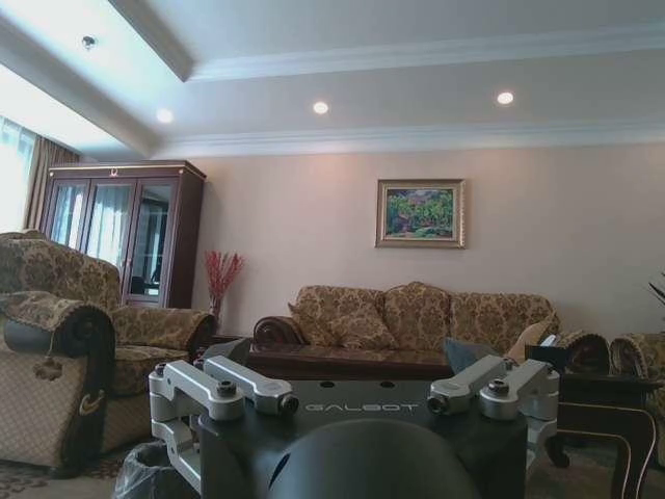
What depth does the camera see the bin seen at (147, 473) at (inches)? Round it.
39 in

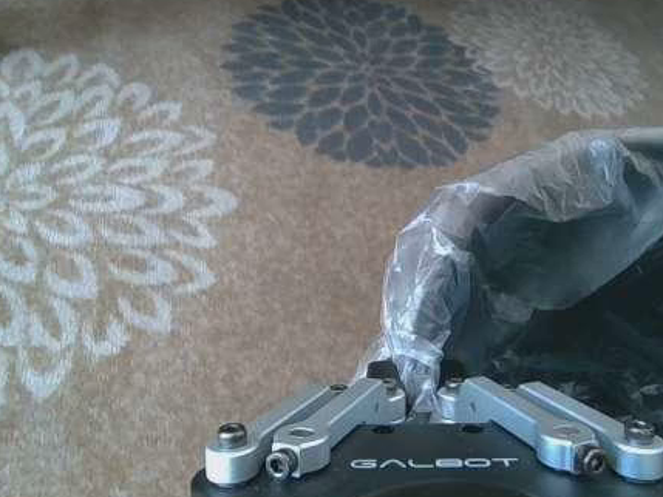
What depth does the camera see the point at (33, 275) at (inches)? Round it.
21 in

